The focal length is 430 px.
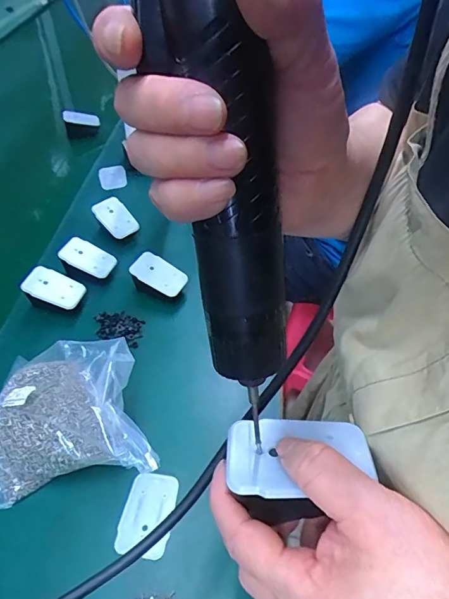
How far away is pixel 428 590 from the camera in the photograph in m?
0.158

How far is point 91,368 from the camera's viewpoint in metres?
0.410

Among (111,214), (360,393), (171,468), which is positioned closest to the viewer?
(360,393)

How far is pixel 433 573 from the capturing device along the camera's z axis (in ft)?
0.524

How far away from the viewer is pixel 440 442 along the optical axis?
0.596 ft

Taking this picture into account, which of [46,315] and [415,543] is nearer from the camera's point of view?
[415,543]

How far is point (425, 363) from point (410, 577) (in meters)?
0.094

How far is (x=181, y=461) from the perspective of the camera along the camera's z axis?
433mm

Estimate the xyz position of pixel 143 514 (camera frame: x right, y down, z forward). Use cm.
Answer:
(-7.3, 19.5, 39.4)

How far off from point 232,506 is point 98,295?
41.9 centimetres

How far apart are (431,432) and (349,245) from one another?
0.109 m

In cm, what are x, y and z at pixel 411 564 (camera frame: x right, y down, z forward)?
(7.0, 9.9, 16.2)

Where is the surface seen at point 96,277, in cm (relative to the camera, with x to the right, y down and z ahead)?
(-17.2, -2.9, 58.4)

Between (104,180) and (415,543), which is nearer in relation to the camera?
(415,543)

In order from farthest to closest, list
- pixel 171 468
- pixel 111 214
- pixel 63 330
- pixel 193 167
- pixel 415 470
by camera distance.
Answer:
pixel 111 214 → pixel 63 330 → pixel 171 468 → pixel 415 470 → pixel 193 167

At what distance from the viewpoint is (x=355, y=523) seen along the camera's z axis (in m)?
0.174

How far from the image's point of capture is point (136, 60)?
14.0cm

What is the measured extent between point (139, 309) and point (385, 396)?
1.290 ft

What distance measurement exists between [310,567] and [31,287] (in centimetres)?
46.8

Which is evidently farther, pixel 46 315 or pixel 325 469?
pixel 46 315

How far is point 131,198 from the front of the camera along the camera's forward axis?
0.710 m

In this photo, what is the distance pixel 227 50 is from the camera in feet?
0.447

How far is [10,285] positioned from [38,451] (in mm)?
1425
